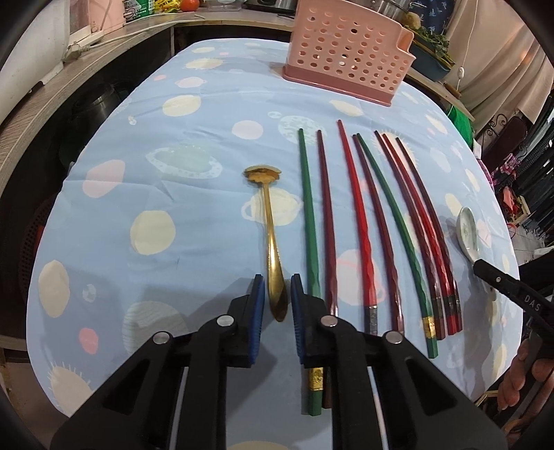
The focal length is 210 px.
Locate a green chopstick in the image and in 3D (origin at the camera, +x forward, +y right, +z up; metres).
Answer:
[309, 222], at (0.150, 0.023, 0.002)

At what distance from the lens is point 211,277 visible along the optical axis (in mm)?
123

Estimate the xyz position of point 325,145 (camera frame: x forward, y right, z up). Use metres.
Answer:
(0.194, 0.048, 0.077)

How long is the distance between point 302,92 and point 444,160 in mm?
236

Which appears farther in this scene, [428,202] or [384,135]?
[384,135]

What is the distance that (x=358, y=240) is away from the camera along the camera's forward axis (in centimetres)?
15.3

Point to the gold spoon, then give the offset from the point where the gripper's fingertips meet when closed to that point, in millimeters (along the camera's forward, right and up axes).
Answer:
(272,242), offset (7, -3, 23)

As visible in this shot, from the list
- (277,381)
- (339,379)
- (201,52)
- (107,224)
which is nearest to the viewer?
(339,379)

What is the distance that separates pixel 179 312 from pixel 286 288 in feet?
0.221

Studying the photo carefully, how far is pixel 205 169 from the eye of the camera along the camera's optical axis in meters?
0.158

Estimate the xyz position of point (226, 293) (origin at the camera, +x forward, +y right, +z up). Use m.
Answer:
(0.120, -0.031, -0.041)

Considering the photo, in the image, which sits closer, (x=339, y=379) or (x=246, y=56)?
(x=339, y=379)

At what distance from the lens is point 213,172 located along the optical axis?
0.157 m

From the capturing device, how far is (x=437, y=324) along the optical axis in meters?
0.127

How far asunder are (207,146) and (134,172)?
6.9 centimetres

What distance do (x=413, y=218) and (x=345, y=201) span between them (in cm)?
7.5

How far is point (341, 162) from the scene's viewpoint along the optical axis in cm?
18.7

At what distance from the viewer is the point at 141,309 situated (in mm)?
104

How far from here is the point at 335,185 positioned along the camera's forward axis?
173 millimetres
